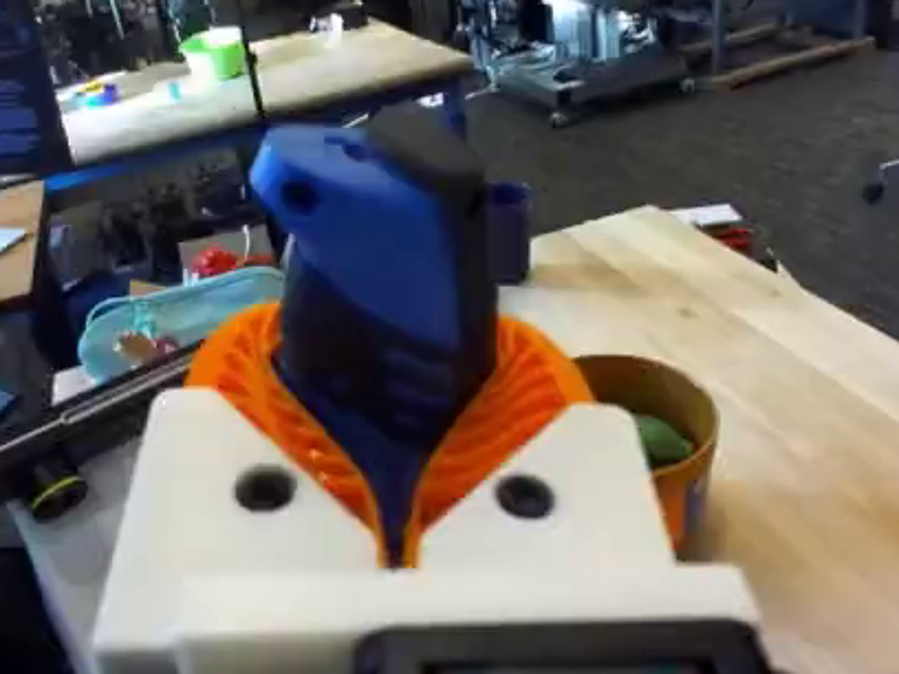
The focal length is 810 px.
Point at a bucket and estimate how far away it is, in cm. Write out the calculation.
Location: (214, 56)
Endpoints: (186, 60), (242, 49)
Span in pixels = √((242 - 186)² + (60 - 49)²) = 57 px
Actual span ≈ 17.1 cm
Depth = focal length × actual span / span in pixels = 810 × 17.1 / 57 = 243.0 cm
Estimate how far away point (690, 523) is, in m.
0.563
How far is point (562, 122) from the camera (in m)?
3.595
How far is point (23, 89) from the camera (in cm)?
134.3
